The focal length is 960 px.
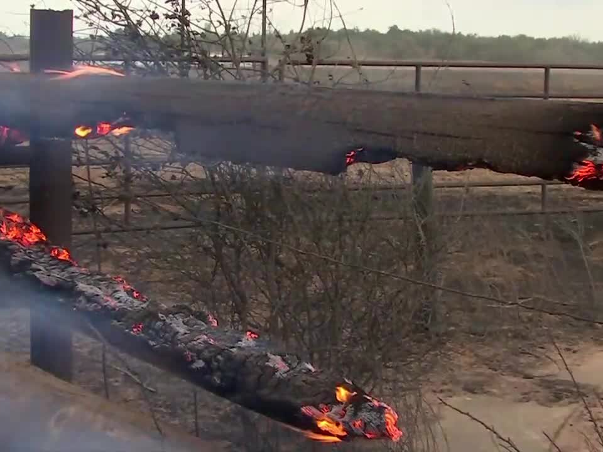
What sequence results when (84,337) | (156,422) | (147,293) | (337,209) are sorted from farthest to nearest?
1. (84,337)
2. (147,293)
3. (337,209)
4. (156,422)

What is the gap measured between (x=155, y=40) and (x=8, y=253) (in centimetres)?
130

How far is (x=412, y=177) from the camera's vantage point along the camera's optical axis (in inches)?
155

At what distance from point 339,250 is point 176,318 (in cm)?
143

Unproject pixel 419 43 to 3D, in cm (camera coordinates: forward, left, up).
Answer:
(978, -119, 185)

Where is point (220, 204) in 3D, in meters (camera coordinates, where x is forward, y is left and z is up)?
(3.14, 0.27, 0.07)

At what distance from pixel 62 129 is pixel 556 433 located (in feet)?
7.46

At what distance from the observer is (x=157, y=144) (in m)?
3.19

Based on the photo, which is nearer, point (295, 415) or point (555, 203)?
point (295, 415)

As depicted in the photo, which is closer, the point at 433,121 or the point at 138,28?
the point at 433,121

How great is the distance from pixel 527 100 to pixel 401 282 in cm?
207

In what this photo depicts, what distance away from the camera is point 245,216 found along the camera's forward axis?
122 inches

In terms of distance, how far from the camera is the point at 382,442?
9.94 feet

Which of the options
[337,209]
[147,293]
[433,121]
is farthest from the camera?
[147,293]

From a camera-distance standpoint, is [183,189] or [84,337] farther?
[84,337]

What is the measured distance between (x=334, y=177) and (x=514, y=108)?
187cm

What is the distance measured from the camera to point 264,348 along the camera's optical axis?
5.17ft

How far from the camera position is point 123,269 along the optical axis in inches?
191

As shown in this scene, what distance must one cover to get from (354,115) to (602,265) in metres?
6.18

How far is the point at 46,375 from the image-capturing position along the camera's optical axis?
6.78 ft

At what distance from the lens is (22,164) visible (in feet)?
8.12

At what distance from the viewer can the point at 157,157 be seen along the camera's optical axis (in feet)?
11.2

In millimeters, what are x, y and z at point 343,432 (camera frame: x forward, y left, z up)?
(1379, -60, -295)
